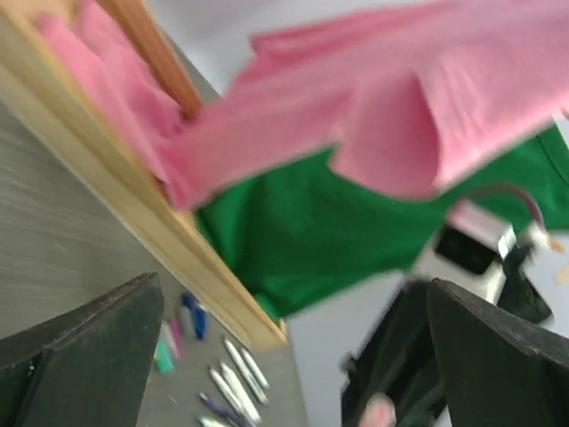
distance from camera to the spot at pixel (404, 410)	27 centimetres.
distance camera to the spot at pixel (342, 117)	31 centimetres.
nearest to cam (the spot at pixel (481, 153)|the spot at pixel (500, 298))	The spot at pixel (481, 153).
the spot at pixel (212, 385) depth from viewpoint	52 centimetres.
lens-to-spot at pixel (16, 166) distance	34 centimetres.
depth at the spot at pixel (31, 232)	33 centimetres.
